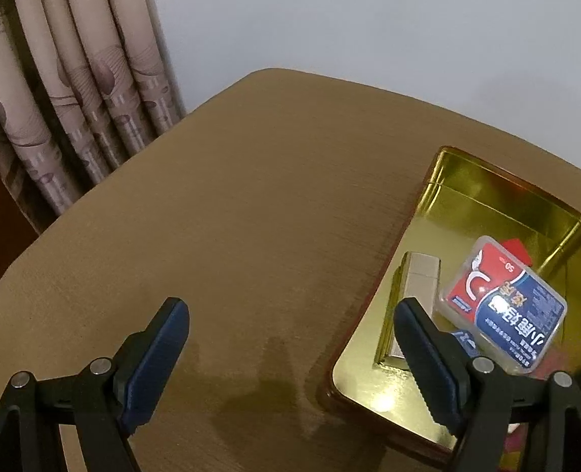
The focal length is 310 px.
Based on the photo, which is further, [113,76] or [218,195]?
[113,76]

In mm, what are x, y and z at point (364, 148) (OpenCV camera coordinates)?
(80, -93, 316)

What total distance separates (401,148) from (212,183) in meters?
0.20

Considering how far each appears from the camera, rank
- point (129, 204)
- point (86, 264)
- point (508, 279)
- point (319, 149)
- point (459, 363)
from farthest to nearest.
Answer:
1. point (319, 149)
2. point (129, 204)
3. point (86, 264)
4. point (508, 279)
5. point (459, 363)

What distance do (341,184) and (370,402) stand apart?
0.628 ft

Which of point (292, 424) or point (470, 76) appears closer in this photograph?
point (292, 424)

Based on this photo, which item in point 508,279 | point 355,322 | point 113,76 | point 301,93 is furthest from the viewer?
point 113,76

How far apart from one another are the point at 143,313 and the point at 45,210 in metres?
0.58

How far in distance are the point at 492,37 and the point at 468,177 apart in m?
0.21

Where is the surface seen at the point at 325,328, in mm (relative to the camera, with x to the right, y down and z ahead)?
(24, 62, 202)

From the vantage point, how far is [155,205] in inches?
11.03

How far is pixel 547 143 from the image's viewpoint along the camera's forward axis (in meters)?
0.30

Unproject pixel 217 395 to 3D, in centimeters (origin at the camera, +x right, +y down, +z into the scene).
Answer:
(-4.7, 10.3, 17.6)

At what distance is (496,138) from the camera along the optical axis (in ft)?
1.07

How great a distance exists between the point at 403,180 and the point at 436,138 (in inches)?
3.84

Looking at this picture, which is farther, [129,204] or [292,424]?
[129,204]

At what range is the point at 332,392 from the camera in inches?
6.68

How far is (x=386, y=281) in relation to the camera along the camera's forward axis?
21.7cm

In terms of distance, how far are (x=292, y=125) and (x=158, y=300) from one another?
0.25 metres

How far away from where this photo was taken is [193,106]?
0.68 metres

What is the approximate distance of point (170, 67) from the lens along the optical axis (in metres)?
0.62

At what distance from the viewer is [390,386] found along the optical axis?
0.565 feet

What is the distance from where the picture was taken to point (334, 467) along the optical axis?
145 mm
